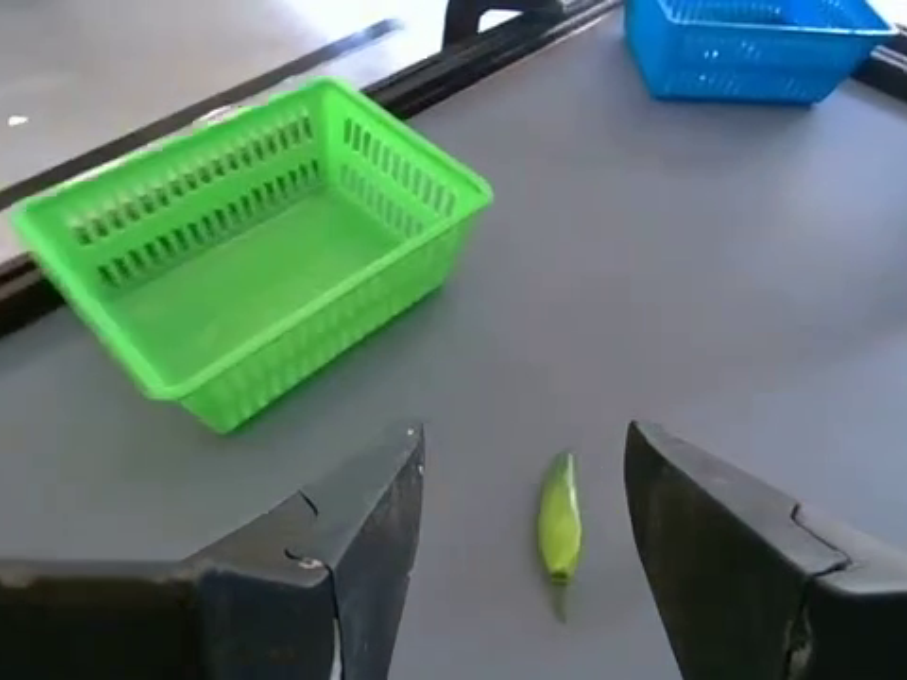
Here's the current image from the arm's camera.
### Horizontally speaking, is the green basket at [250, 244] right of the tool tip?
no

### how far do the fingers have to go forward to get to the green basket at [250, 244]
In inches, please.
Close to 7.8 in.

